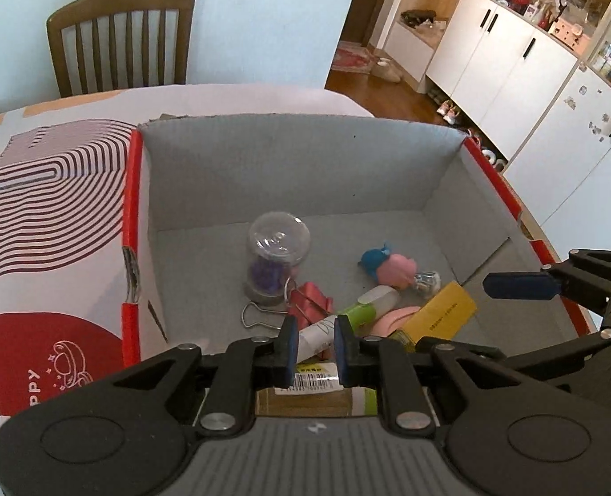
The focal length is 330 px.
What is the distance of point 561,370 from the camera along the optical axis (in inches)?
3.99

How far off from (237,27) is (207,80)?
0.224 m

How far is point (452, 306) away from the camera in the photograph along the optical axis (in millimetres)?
221

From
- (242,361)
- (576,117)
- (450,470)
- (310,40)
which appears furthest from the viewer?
(576,117)

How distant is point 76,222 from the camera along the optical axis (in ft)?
0.819

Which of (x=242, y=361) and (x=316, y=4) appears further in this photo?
(x=316, y=4)

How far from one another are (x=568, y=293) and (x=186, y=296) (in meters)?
0.263

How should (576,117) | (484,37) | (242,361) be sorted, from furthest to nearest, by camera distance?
(484,37) → (576,117) → (242,361)

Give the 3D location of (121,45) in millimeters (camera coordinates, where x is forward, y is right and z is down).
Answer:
(782, -582, -631)

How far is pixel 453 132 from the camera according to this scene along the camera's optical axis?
0.881 feet

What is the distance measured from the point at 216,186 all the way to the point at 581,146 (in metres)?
1.810

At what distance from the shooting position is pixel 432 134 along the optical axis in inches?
10.47

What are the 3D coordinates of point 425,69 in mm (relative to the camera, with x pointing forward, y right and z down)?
(2167, 911, -1371)

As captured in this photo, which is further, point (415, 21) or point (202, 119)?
point (415, 21)

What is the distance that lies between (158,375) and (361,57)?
288.4 centimetres

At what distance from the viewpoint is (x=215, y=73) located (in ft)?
3.346

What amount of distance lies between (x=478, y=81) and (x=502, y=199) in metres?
2.053

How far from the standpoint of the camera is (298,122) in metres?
0.227

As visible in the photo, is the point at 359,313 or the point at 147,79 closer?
the point at 359,313

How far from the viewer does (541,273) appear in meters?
0.170

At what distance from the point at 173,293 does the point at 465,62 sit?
7.593 feet

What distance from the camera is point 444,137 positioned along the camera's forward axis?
272mm

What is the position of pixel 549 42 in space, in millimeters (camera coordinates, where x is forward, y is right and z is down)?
(1182, 1320, -1121)
